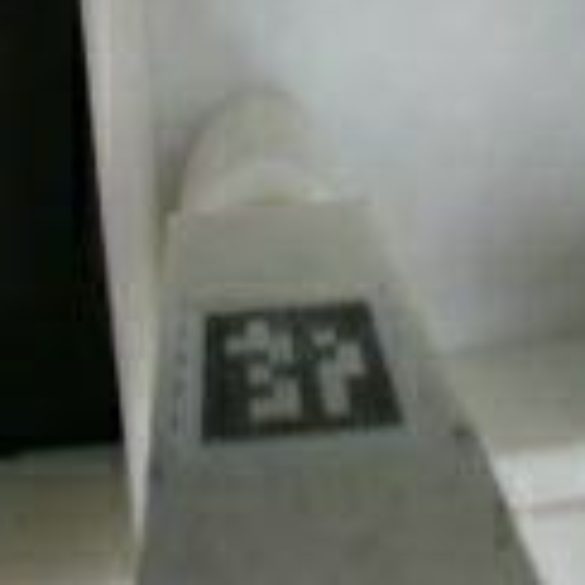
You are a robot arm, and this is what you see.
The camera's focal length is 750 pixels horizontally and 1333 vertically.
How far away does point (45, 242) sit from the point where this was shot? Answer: 149 millimeters
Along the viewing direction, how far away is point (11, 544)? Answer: 144 millimeters
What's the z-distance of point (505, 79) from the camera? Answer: 148 millimeters
